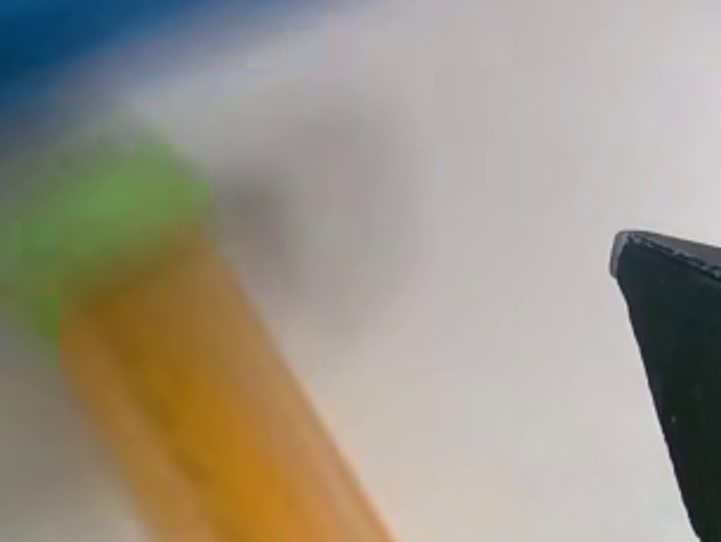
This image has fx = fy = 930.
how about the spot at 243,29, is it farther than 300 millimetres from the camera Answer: No.
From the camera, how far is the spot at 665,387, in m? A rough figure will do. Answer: Estimated at 0.10 metres.
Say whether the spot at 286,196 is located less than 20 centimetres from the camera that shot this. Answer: Yes.
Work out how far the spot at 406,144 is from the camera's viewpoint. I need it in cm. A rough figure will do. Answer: Roughly 16 centimetres.
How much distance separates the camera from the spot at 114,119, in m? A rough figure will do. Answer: About 0.15 metres.
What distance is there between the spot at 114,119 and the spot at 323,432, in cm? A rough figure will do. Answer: Best guess: 6 centimetres.
